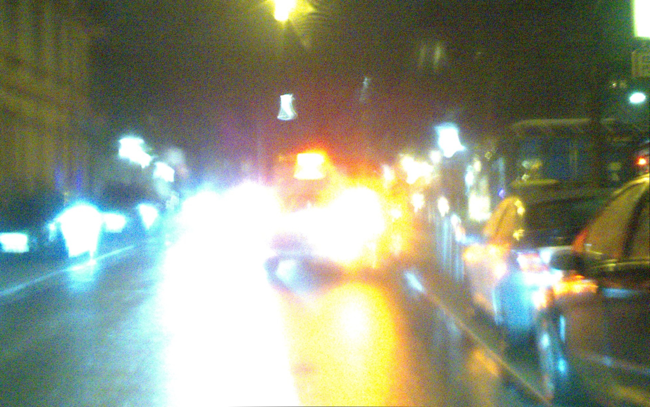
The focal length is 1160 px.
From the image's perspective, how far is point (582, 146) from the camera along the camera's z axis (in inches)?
1358

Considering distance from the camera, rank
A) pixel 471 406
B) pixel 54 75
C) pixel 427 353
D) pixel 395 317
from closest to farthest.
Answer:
pixel 471 406 → pixel 427 353 → pixel 395 317 → pixel 54 75

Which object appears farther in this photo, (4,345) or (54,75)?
(54,75)

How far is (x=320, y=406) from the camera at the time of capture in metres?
8.10

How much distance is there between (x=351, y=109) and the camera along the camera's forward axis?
6038cm

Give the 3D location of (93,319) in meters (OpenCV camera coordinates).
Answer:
(-2.60, 1.35, 13.17)

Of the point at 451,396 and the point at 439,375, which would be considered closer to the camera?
the point at 451,396

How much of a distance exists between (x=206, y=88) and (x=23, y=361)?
53.6 m

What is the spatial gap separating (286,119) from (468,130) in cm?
1258

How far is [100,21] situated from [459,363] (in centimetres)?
4108

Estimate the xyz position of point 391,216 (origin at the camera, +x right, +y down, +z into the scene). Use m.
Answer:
(1.08, 0.27, 18.19)

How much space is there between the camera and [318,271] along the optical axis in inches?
723

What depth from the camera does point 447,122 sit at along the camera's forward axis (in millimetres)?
51732

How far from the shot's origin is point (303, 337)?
1149 centimetres

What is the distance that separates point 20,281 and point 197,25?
4539 centimetres

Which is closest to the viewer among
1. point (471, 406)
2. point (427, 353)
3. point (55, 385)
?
point (471, 406)

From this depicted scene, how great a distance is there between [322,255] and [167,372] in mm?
9091

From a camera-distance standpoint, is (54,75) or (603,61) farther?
(54,75)

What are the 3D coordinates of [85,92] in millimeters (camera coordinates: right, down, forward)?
(-9499, -4244, 46392)

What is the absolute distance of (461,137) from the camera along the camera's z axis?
51605mm

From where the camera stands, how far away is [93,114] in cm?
4607

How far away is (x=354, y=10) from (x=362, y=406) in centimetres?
5535

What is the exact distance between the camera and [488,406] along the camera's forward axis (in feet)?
26.5
